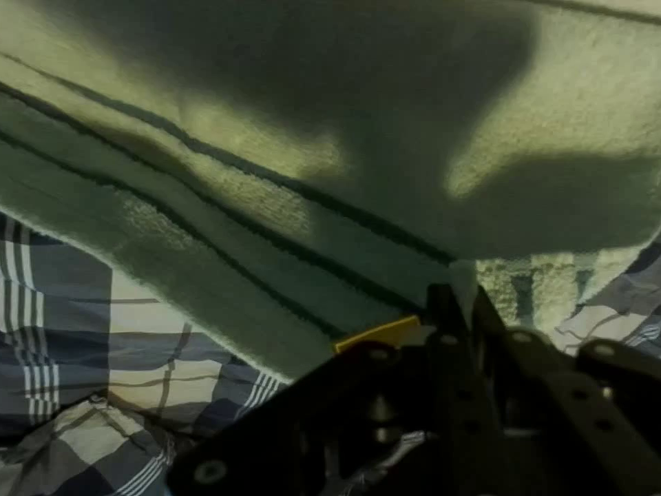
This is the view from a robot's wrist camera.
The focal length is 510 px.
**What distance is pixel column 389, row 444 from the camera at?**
121 millimeters

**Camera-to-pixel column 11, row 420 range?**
725 millimeters

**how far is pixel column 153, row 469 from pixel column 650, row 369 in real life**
924 millimeters

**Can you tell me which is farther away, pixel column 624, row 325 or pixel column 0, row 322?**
Pixel column 624, row 325

